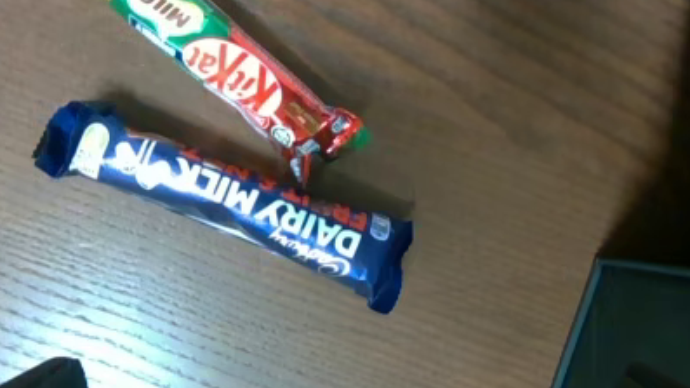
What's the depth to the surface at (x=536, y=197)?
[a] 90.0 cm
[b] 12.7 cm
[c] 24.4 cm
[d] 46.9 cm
c
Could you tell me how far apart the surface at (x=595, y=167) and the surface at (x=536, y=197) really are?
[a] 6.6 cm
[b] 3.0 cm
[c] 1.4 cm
b
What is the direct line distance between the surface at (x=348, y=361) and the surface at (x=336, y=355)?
0.6 cm
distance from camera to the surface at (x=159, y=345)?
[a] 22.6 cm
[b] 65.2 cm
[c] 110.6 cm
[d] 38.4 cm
a
